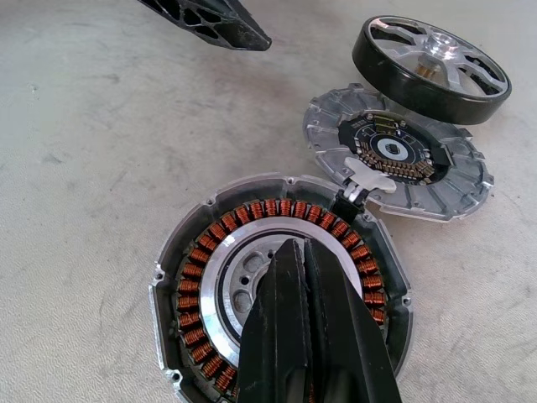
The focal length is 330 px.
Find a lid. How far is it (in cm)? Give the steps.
Position in the image: (416, 164)
Edge pixels: (304, 120), (486, 198)
Size in pixels = sqrt((486 - 304)**2 + (198 - 120)**2) = 198 px
True size ~ 9.0 cm
Depth = focal length * true size / size in pixels = 330 * 9.0 / 198 = 15.0 cm
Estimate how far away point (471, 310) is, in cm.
14.2
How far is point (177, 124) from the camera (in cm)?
18.7
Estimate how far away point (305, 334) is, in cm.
6.4
